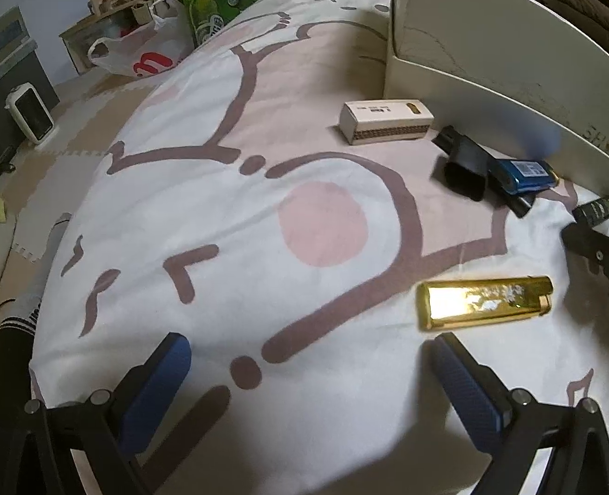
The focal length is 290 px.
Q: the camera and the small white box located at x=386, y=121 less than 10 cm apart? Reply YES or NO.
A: NO
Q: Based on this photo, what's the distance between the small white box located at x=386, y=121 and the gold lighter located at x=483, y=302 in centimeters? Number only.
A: 10.8
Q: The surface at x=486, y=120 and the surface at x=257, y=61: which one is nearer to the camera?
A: surface at x=486, y=120
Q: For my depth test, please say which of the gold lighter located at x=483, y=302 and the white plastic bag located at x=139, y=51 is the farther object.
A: white plastic bag
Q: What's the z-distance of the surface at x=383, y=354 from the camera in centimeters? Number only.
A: 10.4
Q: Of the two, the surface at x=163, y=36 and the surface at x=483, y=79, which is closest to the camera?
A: surface at x=483, y=79
